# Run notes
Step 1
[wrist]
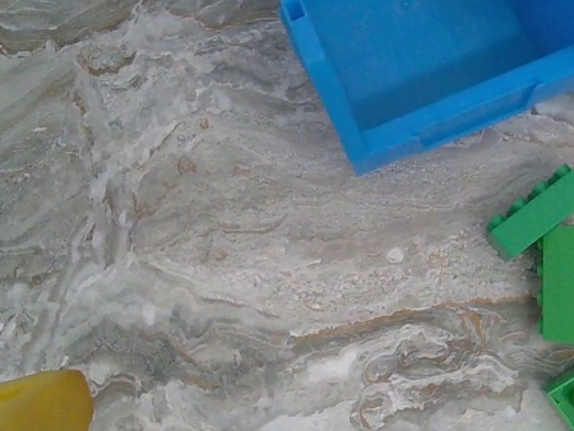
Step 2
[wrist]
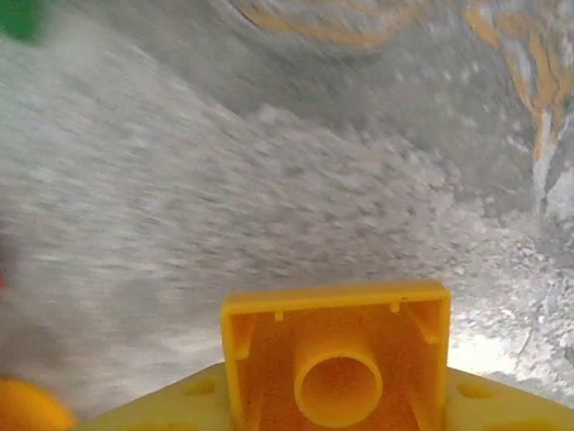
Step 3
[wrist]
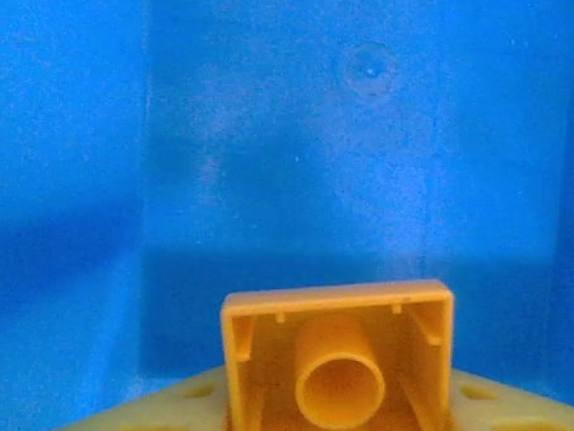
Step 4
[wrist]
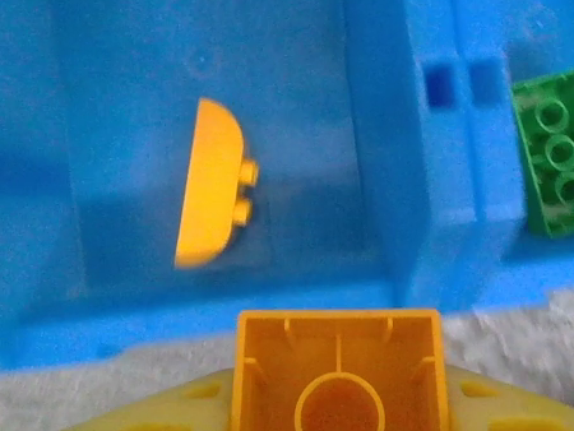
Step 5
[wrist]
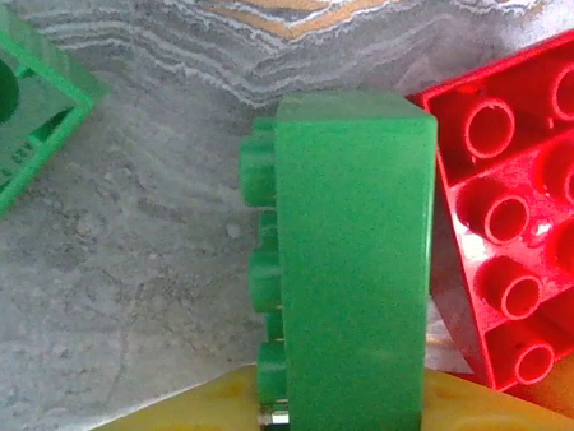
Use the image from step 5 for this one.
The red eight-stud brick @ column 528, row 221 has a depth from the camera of 8.6 centimetres.
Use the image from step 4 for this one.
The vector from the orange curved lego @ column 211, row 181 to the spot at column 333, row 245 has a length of 6.3 centimetres.
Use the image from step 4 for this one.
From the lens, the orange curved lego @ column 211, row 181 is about 19.1 centimetres away.
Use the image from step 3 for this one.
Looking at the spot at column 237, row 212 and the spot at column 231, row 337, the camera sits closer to the spot at column 231, row 337.
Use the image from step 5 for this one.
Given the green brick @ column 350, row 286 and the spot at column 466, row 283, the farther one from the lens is the spot at column 466, row 283.
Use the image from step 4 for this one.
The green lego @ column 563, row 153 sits 19.8 centimetres from the camera.
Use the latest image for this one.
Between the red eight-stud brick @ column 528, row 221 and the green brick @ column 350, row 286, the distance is 4.2 centimetres.
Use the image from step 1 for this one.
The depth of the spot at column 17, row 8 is 45.7 centimetres.
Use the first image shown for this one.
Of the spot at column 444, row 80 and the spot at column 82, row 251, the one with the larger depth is the spot at column 82, row 251.
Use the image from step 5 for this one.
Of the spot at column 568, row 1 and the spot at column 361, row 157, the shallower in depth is the spot at column 361, row 157.
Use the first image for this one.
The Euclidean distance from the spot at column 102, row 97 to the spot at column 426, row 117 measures 26.6 centimetres.
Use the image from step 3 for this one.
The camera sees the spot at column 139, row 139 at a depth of 14.1 centimetres.
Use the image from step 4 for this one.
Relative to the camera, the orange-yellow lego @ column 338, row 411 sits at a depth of 7.9 centimetres.
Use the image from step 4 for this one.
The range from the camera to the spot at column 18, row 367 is 17.3 centimetres.
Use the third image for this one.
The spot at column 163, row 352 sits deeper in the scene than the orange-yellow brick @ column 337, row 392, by 7.2 centimetres.
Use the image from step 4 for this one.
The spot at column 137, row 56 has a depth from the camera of 22.4 centimetres.
